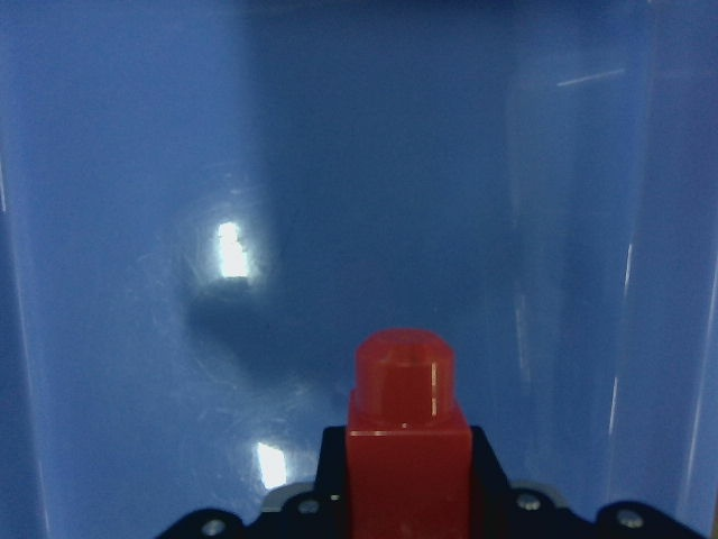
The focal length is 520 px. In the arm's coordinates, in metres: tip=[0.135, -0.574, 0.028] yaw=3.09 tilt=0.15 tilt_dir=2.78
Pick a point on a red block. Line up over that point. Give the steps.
Red block: pixel (406, 449)
Where the gripper would land: (383, 413)
Gap right in the picture: about -0.005 m (measured in the arm's xy plane; from this camera angle, the point appears right of the landing spot)
Gap up in the picture: about 0.019 m (measured in the arm's xy plane; from this camera angle, the point appears below the landing spot)
Picture right, in the arm's axes = (cos(yaw), sin(yaw)) = (cos(3.09), sin(3.09)) = (-0.999, 0.052)
Picture up, in the arm's axes = (-sin(yaw), cos(yaw)) = (-0.052, -0.999)
Move = gap right * picture right + gap up * picture up = -0.005 * (-0.999, 0.052) + 0.019 * (-0.052, -0.999) = (0.004, -0.019) m
Target = tip + move = (0.135, -0.574) + (0.004, -0.019) = (0.139, -0.593) m
Distance to move = sqrt(0.004^2 + (-0.019)^2) = 0.019 m
Lined up before the move (within 0.02 m)? 0.019 < 0.02, so yes
